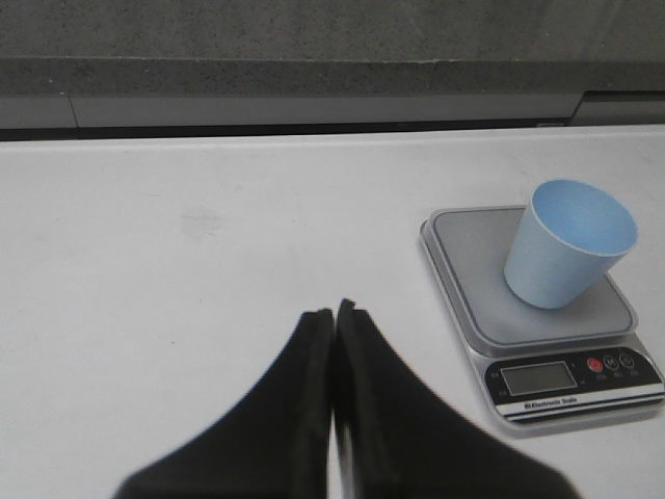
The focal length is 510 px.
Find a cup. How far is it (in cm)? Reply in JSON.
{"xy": [576, 231], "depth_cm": 40.7}
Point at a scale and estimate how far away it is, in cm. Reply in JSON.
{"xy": [568, 368], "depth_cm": 39.3}
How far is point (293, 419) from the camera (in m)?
0.07
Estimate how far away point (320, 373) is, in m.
0.09
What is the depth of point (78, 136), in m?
0.55
